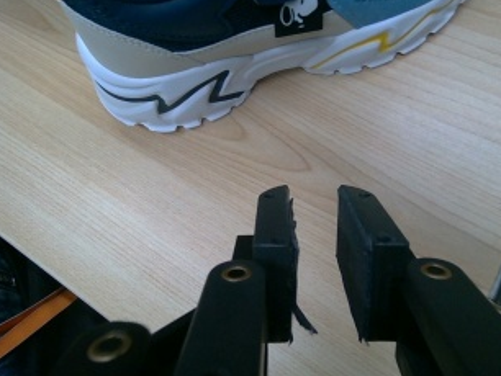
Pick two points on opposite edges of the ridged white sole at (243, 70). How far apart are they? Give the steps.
Physical size ≈ 16.1 cm
Edge pixels: (97, 88), (411, 50)
Size in pixels = √((411 − 97)² + (88 − 50)²) = 316 px
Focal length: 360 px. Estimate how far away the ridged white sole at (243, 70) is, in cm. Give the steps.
Distance = focal length × physical size ÷ size in pixels = 360 × 16.1 ÷ 316 = 18.3 cm
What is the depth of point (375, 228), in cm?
7.9
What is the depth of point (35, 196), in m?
0.206
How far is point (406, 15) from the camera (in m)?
0.167
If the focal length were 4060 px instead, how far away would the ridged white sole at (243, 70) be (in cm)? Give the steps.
Distance = focal length × physical size ÷ size in pixels = 4060 × 16.1 ÷ 316 = 206.9 cm
